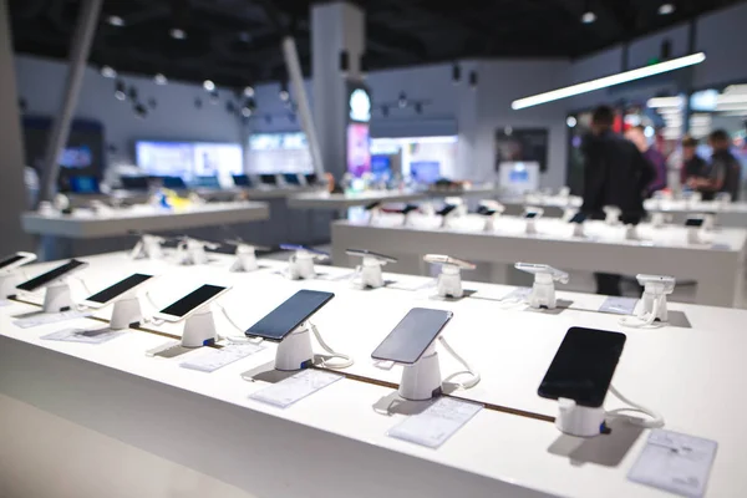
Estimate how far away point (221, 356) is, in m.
1.49
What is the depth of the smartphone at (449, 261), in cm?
204.5
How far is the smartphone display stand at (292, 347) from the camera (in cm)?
140.0
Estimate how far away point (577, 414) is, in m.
1.03
